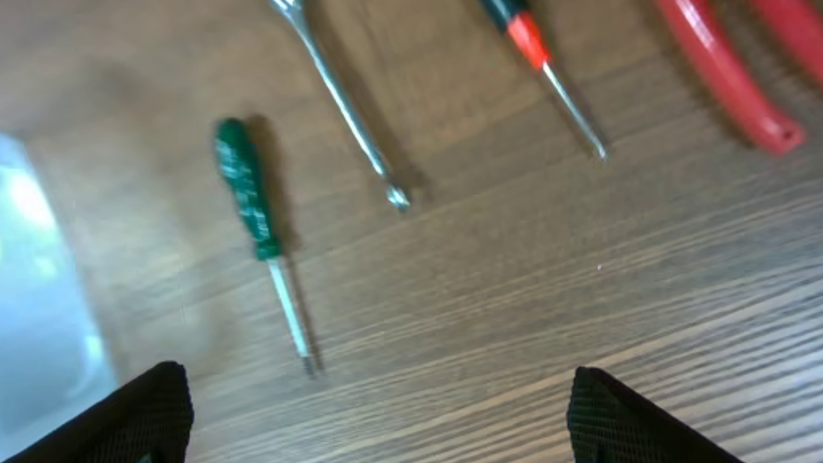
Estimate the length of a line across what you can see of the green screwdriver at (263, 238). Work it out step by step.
Physical size ~ 13.4 cm
Edge pixels: (224, 120), (308, 373)
Size in pixels = sqrt((308 - 224)**2 + (373 - 120)**2) = 267 px
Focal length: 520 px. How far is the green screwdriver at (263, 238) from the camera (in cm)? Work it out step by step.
Distance = focal length * physical size / size in pixels = 520 * 13.4 / 267 = 26.1 cm
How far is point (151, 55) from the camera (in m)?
0.281
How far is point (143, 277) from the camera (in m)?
0.284
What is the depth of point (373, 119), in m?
0.257
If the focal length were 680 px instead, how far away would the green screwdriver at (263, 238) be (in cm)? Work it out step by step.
Distance = focal length * physical size / size in pixels = 680 * 13.4 / 267 = 34.1 cm
